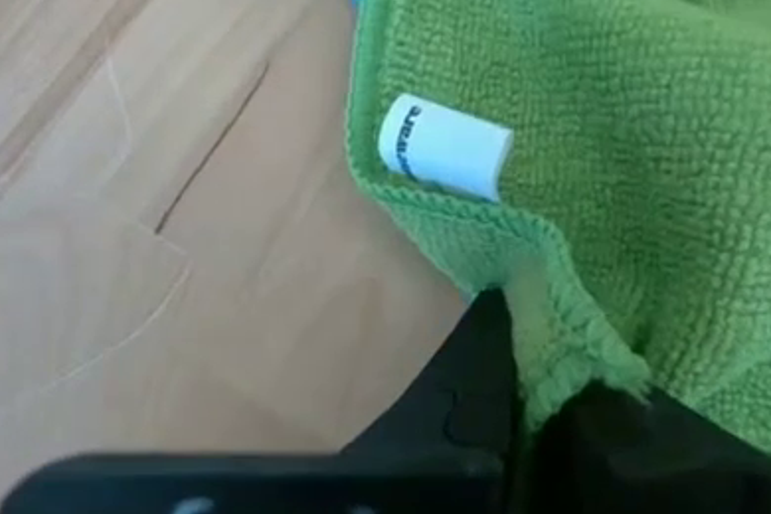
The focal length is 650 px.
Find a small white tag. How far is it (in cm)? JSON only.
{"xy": [443, 147], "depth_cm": 11.3}
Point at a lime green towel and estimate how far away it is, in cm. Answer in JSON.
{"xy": [770, 50], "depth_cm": 10.9}
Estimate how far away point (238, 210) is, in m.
0.114
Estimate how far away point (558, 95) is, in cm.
11.8
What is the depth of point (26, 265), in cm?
10.9
